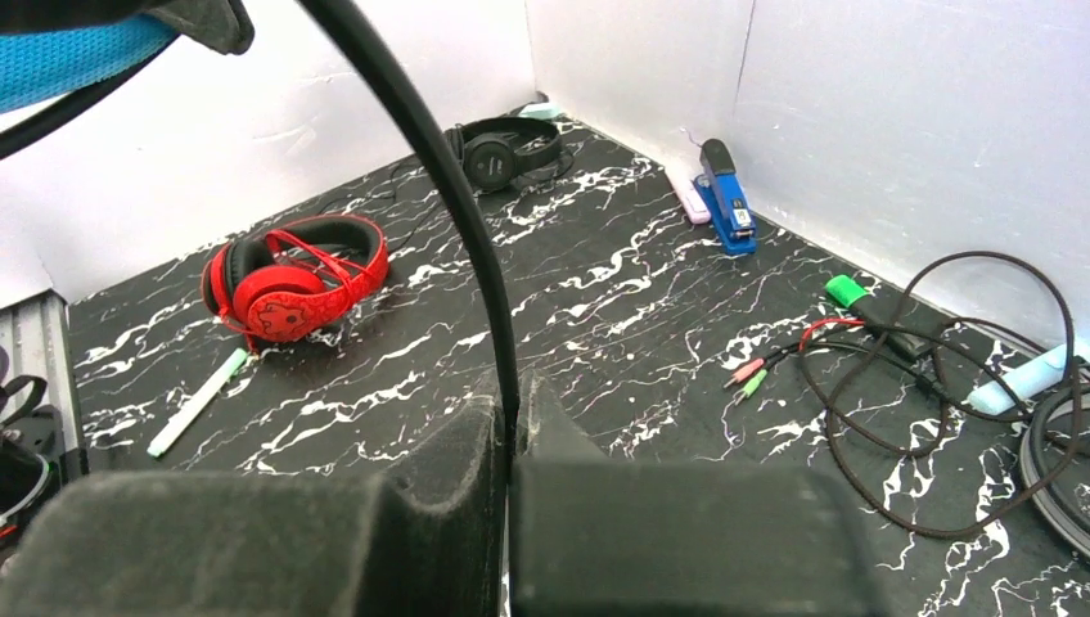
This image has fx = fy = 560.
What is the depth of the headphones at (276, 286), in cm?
55.7
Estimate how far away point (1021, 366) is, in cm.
45.9
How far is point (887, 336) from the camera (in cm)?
49.9
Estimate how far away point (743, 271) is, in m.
0.588
